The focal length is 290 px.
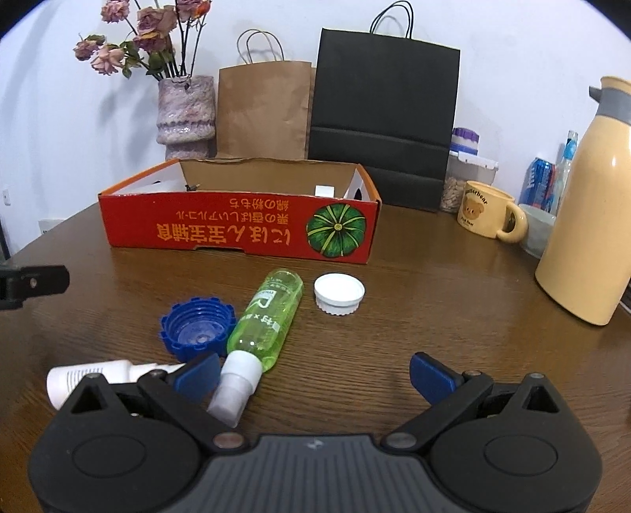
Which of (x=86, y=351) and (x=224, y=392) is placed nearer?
(x=224, y=392)

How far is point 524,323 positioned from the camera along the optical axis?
9.71 inches

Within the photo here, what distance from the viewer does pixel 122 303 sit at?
0.738 feet

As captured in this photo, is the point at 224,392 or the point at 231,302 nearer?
the point at 224,392

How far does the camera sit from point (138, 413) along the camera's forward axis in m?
0.075

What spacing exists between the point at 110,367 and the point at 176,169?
1.415 feet

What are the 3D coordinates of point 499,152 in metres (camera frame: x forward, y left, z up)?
(0.529, -0.421, 0.305)

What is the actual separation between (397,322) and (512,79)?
64.6cm

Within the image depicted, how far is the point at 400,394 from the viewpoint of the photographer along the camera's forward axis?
176 millimetres

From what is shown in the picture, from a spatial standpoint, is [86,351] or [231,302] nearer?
[86,351]

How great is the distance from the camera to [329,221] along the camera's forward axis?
28.6 centimetres

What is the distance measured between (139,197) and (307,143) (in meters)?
0.367

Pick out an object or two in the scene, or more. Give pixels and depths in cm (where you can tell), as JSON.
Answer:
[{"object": "green spray bottle", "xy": [266, 320], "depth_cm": 18.1}, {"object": "white cap", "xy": [339, 294], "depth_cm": 23.6}, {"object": "white tube", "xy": [70, 382]}, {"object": "blue cap", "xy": [196, 328], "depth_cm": 19.4}, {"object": "red box", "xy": [236, 231], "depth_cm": 29.6}]

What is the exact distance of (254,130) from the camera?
0.528 meters

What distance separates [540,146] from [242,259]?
71.1 cm

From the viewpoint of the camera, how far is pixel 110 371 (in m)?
0.132

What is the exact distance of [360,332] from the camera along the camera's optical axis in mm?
224

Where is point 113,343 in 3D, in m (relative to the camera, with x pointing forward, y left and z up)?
(0.184, 0.158, -0.045)
